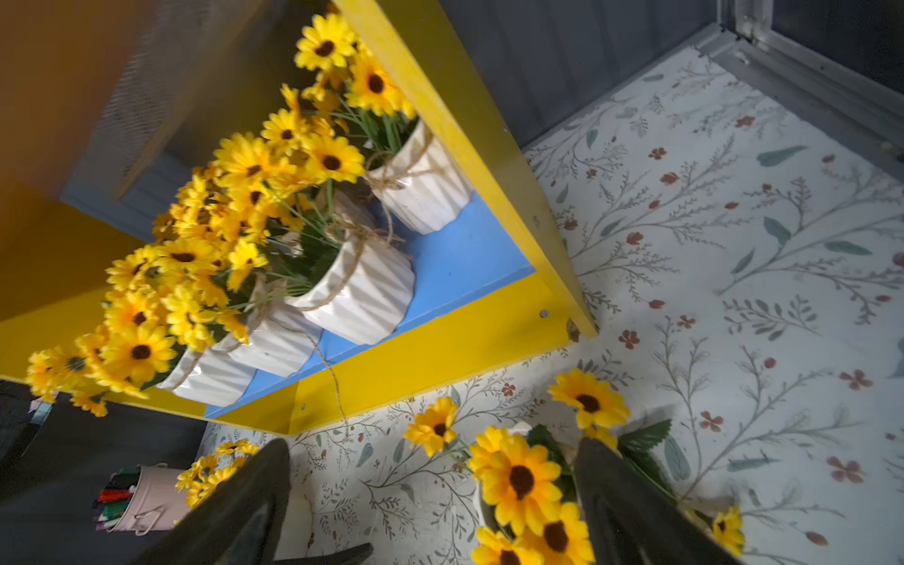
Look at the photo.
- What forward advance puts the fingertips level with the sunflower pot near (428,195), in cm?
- 22.1 centimetres
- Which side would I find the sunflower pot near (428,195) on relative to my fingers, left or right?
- Left
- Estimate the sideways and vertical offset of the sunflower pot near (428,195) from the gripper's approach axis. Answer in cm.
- Left by 1.1 centimetres; up by 2.2 centimetres
